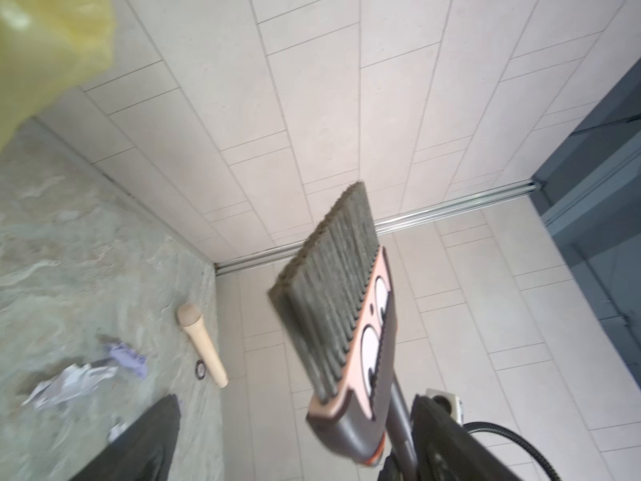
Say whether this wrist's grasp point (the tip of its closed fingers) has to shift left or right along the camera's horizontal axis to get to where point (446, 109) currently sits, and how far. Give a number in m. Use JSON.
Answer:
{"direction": "right", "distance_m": 0.238}

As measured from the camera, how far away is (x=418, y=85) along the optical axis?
1.572 ft

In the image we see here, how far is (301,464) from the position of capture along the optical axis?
62.8 centimetres

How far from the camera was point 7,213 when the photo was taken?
27.5 centimetres

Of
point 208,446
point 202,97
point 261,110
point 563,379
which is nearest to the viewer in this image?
point 202,97

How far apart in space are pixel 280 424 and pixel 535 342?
0.650 m

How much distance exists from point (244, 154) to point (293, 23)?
218mm

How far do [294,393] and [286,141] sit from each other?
1.924 ft

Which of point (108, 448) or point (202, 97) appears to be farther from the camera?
point (202, 97)

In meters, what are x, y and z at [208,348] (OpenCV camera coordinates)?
(-0.259, 0.233, 0.581)

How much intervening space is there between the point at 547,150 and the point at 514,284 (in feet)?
1.022

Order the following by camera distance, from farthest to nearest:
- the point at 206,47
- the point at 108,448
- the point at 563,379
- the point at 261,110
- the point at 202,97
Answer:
the point at 563,379 → the point at 261,110 → the point at 202,97 → the point at 206,47 → the point at 108,448

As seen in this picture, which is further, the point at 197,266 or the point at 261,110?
the point at 197,266

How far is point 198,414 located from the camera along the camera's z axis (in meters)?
0.528

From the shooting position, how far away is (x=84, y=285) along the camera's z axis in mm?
347

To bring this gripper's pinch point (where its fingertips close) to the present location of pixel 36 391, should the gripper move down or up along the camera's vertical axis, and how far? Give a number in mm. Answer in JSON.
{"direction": "down", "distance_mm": 91}

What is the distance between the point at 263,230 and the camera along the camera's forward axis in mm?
744

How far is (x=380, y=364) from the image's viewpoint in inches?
6.52

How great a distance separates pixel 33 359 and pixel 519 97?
2.721 feet

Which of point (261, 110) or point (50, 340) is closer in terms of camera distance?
point (50, 340)

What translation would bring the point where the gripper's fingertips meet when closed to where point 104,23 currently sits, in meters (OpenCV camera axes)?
(-0.095, -0.155, 0.036)

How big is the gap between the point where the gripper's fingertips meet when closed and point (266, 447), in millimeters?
720

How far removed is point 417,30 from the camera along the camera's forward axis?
1.328 feet

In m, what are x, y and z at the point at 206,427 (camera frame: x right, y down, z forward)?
(-0.251, 0.384, 0.544)

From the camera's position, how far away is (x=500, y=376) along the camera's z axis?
0.655 metres

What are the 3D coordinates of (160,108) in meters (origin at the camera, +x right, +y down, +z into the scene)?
(-0.247, -0.188, 0.401)

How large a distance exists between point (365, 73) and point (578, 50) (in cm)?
35.2
